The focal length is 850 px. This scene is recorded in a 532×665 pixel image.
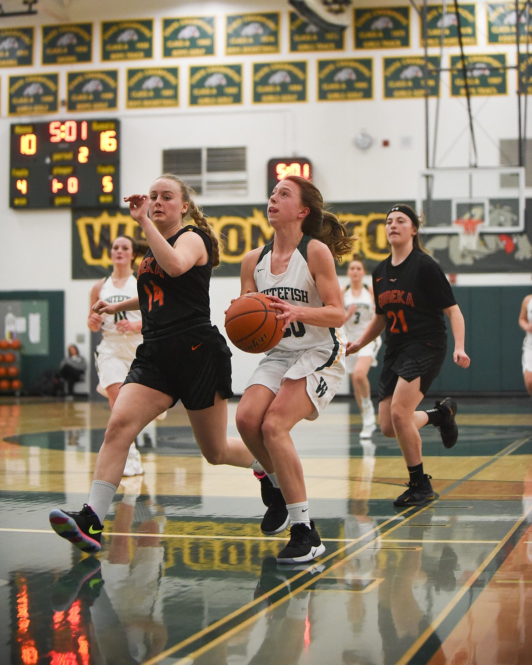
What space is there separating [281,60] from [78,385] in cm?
821

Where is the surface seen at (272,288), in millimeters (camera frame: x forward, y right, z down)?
(4273, 33, -223)

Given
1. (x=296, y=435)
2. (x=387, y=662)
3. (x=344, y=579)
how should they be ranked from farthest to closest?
(x=296, y=435), (x=344, y=579), (x=387, y=662)

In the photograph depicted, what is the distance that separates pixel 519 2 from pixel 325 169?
4959mm

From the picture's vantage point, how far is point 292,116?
17.8 m

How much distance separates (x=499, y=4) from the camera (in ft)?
56.5

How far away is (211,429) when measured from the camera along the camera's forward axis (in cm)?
425

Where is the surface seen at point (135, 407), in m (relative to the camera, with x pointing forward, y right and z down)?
(4.03, -0.62, 0.36)

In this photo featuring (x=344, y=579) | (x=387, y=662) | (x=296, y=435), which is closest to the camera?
(x=387, y=662)

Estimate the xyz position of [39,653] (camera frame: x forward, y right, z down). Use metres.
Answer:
(2.67, -0.71, 1.01)

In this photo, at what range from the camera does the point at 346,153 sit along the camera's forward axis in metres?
17.7

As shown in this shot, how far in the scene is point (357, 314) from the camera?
1096cm

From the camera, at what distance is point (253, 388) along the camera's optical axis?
4141 mm

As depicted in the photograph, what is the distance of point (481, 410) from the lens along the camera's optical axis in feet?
45.0

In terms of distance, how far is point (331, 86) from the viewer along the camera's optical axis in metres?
17.7

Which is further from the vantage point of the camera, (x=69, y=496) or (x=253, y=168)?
(x=253, y=168)

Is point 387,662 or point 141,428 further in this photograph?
point 141,428

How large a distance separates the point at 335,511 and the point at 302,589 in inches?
69.6

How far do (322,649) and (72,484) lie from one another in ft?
12.8

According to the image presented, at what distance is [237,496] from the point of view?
580 cm

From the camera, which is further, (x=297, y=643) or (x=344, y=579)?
(x=344, y=579)

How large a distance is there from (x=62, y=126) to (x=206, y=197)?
3299 mm

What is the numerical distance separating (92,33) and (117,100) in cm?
162
